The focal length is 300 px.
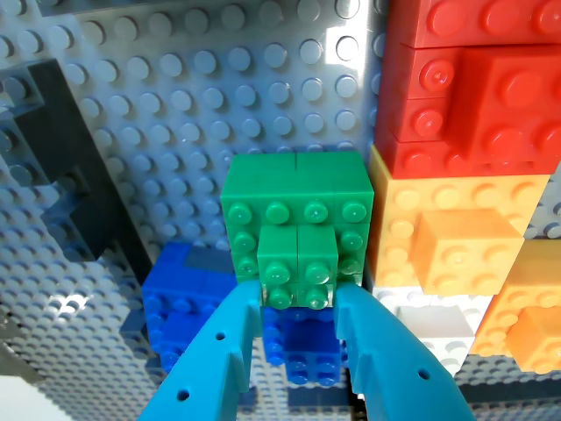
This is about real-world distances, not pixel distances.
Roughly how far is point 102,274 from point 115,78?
0.074m

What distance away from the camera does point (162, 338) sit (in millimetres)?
82

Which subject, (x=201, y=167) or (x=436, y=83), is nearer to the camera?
(x=436, y=83)

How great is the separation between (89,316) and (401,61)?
14.6 centimetres

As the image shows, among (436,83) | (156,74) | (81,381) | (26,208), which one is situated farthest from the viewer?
(81,381)

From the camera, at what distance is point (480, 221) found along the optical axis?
62 mm

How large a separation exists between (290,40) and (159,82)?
3.2 centimetres

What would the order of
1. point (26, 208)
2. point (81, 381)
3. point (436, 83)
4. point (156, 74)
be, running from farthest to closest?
point (81, 381) > point (26, 208) > point (156, 74) > point (436, 83)

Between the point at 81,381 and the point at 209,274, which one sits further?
the point at 81,381

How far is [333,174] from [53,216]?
0.219 ft

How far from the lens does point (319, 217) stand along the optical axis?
6.3 centimetres

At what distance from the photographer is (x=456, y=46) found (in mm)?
49

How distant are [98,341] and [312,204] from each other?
0.133 m

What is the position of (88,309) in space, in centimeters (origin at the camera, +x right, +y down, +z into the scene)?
(-7.9, 4.0, 12.4)

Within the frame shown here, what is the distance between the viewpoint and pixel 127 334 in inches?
3.97

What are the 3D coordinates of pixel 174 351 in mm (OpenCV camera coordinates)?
(-29, 38, 81)

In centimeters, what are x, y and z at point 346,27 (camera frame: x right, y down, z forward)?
(1.3, -3.8, 6.4)

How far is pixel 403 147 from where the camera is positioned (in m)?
0.058

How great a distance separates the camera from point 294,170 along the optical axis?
6.9cm

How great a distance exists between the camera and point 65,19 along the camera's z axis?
0.215 ft

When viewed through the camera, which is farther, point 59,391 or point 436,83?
point 59,391

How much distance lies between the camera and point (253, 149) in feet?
0.262

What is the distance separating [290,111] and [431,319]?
2.53 inches
